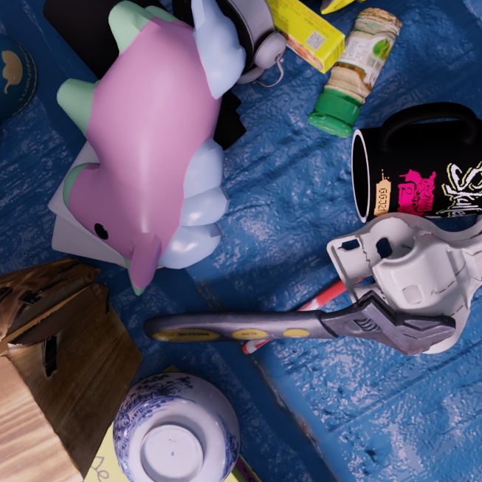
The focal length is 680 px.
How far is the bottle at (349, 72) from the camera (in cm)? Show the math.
Edges: (385, 11), (326, 133)
Actual size ≈ 12.0 cm
Size in pixels = √((385 - 326)² + (133 - 11)²) = 136 px
Distance = focal length · actual size / size in pixels = 680 · 12.0 / 136 = 60.0 cm
